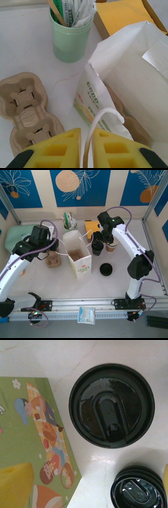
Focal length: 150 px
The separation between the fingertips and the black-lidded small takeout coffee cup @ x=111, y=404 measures 6.8 cm.
